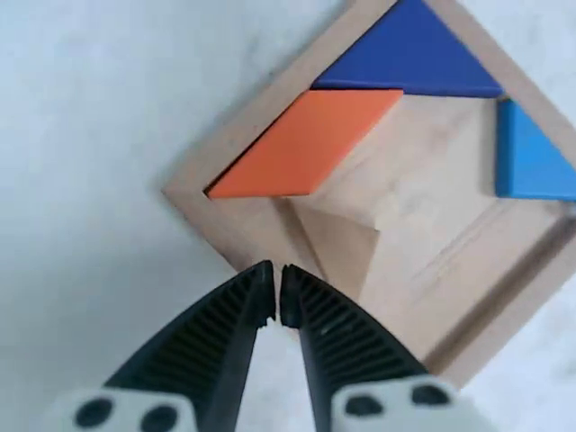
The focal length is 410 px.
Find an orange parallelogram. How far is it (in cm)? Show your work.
Pixel: (306, 145)
Edge pixels: (279, 117), (332, 171)
Apparent size = √((332 − 279)² + (171 − 117)²) = 76 px
Actual size ≈ 2.7 cm
Depth = focal length × actual size ÷ apparent size = 410 × 2.7 ÷ 76 = 14.6 cm
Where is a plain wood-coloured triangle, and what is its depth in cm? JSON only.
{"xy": [346, 247], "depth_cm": 15.4}
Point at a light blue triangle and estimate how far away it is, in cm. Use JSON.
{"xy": [531, 153], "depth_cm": 14.9}
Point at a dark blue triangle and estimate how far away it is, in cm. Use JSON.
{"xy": [409, 54], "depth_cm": 14.8}
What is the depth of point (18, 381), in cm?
14.6
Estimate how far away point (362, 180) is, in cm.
15.4
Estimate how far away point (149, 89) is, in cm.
15.1
